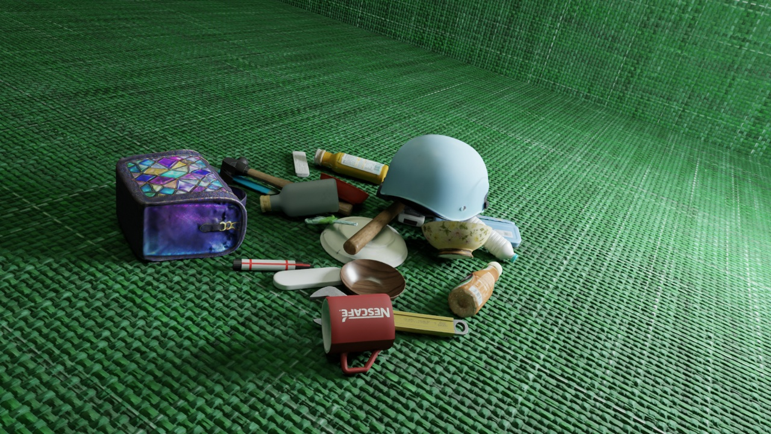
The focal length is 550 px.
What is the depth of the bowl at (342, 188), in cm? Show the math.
Endpoints: (320, 176), (367, 198)
Actual size ~ 11.8 cm
Apparent size = sqrt((367 - 320)**2 + (198 - 176)**2) = 52 px
Depth = focal length * actual size / apparent size = 550 * 11.8 / 52 = 124.8 cm
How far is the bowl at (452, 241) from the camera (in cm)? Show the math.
Endpoints: (421, 228), (491, 232)
Actual size ~ 14.4 cm
Apparent size = sqrt((491 - 421)**2 + (232 - 228)**2) = 70 px
Depth = focal length * actual size / apparent size = 550 * 14.4 / 70 = 113.1 cm
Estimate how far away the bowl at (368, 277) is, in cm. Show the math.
Endpoints: (340, 273), (405, 283)
Actual size ~ 11.9 cm
Apparent size = sqrt((405 - 340)**2 + (283 - 273)**2) = 66 px
Depth = focal length * actual size / apparent size = 550 * 11.9 / 66 = 99.2 cm
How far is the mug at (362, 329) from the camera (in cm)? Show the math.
Endpoints: (358, 294), (358, 373)
Actual size ~ 11.9 cm
Apparent size = 373 - 294 = 79 px
Depth = focal length * actual size / apparent size = 550 * 11.9 / 79 = 82.8 cm
